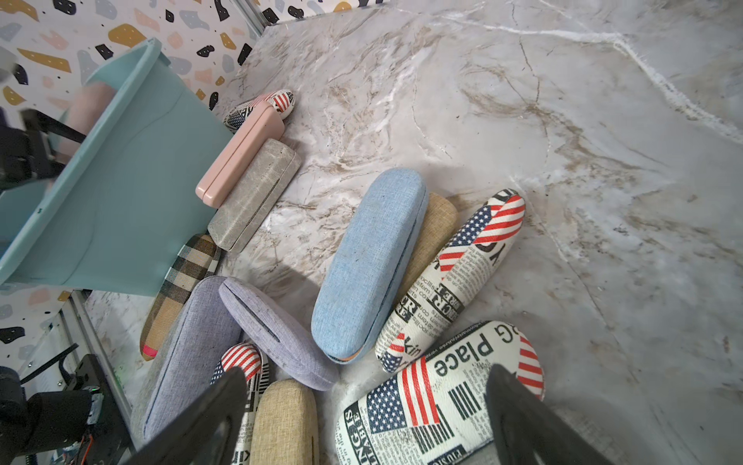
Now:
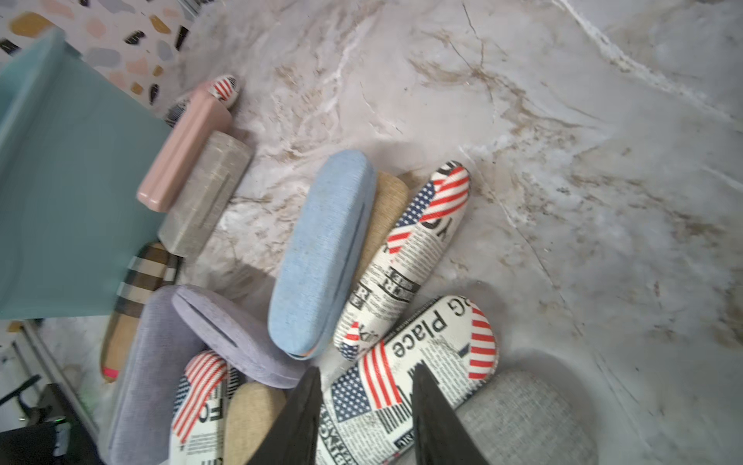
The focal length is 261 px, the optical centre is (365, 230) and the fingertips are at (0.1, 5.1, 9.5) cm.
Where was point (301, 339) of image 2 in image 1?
[346, 343]
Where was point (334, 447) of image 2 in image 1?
[365, 458]
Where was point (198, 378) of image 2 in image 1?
[233, 368]
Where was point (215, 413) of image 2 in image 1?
[247, 405]
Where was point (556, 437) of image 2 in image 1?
out of view
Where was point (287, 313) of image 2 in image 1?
[333, 315]
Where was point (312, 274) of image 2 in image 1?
[361, 281]
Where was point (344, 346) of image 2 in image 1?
[387, 356]
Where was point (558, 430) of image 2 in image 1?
out of view
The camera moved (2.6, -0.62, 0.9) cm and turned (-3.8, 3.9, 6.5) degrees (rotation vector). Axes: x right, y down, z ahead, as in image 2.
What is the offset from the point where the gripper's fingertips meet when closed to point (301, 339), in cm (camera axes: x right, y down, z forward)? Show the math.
In image 1: (346, 343)
Lens distortion: small
Corrected for the turn = (346, 343) rotated by (3.8, -3.9, -6.5) degrees = (341, 326)
Shift in x = 341 - 301 = 40 px
Pixels from centre = 341 - 365 = -24 px
Depth = (focal length × move right - pixels from centre × move ahead) / shift = (261 × 2.6 - (-24) × 0.9) / 40 = (678.6 - (-21.6)) / 40 = 700.2 / 40 = 17.5 cm
Right of the camera ≈ -4.3 cm
Down from the camera ≈ 6.8 cm
Offset = (right, down, depth) - fingertips = (-4.3, 6.8, 17.5) - (0.1, 5.1, 9.5) = (-4.4, 1.7, 8.0) cm
Is that point where the fingertips would close? no
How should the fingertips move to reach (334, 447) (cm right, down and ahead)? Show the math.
In image 1: (365, 458)
Lens distortion: small
Corrected for the turn = (365, 458) rotated by (3.8, -3.9, -6.5) degrees = (371, 429)
Shift in x = 371 - 334 = 37 px
Pixels from centre = 371 - 365 = 6 px
Depth = (focal length × move right - pixels from centre × move ahead) / shift = (261 × 2.6 - 6 × 0.9) / 37 = (678.6 - 5.4) / 37 = 673.2 / 37 = 18.2 cm
Right of the camera ≈ -2.2 cm
Down from the camera ≈ 14.1 cm
Offset = (right, down, depth) - fingertips = (-2.2, 14.1, 18.2) - (0.1, 5.1, 9.5) = (-2.3, 9.0, 8.7) cm
Is that point where the fingertips would close? no
